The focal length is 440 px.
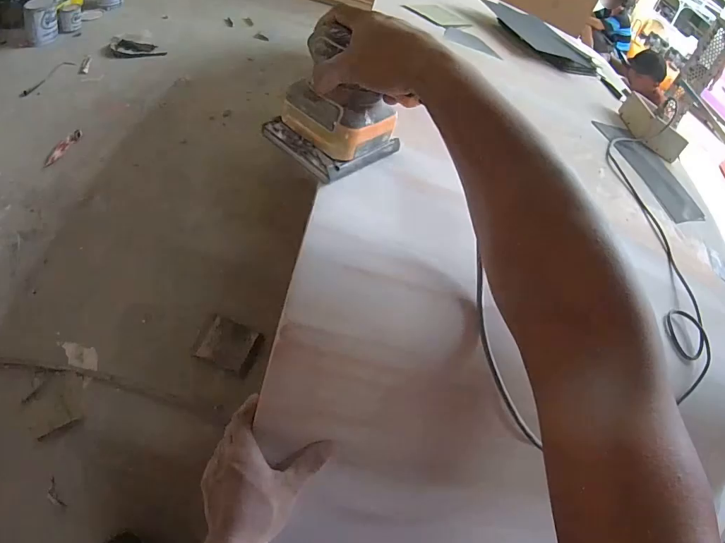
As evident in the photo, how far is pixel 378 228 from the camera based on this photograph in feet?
1.261

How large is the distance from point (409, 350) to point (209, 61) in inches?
64.89

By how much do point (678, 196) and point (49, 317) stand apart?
1398 mm

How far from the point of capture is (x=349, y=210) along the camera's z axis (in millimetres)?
388

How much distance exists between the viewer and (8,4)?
52.56 inches

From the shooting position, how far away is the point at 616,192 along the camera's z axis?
62.3cm

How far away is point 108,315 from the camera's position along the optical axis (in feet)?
2.748

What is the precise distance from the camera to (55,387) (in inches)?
27.08

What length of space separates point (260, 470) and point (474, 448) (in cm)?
20.8

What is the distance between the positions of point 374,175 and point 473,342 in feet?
0.611

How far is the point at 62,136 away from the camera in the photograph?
1095 millimetres

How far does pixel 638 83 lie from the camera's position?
5.437 feet

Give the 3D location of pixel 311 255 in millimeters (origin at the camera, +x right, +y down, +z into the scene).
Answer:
(-42, -13, 360)

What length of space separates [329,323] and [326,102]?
201 mm

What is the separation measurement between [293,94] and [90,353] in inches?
27.86

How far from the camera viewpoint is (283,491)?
0.356 meters

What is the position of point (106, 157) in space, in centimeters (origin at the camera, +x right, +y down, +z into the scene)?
(-76.0, -35.6, 111.2)

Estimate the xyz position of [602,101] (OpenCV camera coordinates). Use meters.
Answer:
(0.605, -0.422, 0.901)
